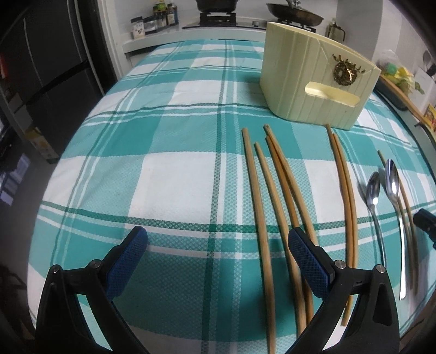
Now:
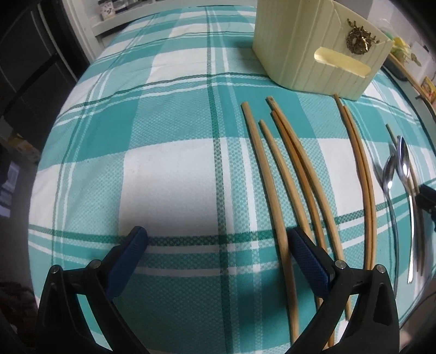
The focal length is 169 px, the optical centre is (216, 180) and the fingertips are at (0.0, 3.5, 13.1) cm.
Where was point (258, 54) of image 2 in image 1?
[262, 89]
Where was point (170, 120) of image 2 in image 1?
[184, 136]
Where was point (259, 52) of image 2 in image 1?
[263, 87]
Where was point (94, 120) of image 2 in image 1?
[121, 127]
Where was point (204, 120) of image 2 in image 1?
[211, 139]
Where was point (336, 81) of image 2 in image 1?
[327, 112]
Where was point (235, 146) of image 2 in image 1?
[232, 160]
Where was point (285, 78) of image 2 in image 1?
[282, 109]
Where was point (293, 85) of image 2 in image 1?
[288, 116]
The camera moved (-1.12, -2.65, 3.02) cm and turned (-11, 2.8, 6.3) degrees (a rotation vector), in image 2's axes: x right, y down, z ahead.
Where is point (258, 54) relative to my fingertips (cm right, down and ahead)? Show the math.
In image 1: (262, 89)
Lens distortion: too large to triangulate
Depth by eye ~ 18.0 cm
Right of the camera ~ 5.8 cm
Down from the camera ~ -17.4 cm
Offset = (right, down, depth) - fingertips = (5.8, -17.4, 18.0) - (0.0, 3.5, 13.1) = (5.8, -20.9, 4.9) cm
Would closing now pinch that exact spot? no
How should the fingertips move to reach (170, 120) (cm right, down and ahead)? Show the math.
In image 1: (184, 136)
Lens distortion: too large to triangulate
Depth by eye ~ 14.6 cm
Right of the camera ~ -4.3 cm
Down from the camera ~ -5.6 cm
Offset = (right, down, depth) - fingertips = (-4.3, -5.6, 14.6) - (0.0, 3.5, 13.1) = (-4.3, -9.1, 1.5) cm
Would closing now pinch that exact spot? no
